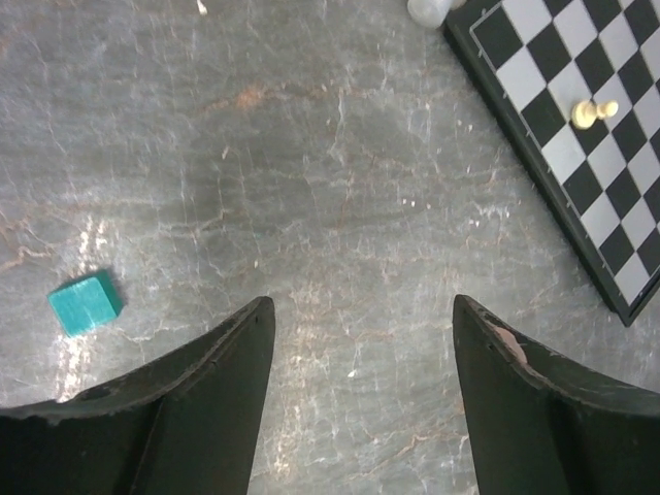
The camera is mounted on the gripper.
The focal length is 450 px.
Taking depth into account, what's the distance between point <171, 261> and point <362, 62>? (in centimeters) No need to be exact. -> Approx. 18 centimeters
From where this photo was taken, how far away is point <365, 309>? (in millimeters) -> Approx. 321 millimeters
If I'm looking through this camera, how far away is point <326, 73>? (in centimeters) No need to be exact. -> Approx. 30 centimeters
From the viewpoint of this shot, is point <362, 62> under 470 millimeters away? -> Yep
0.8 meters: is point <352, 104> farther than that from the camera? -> Nope
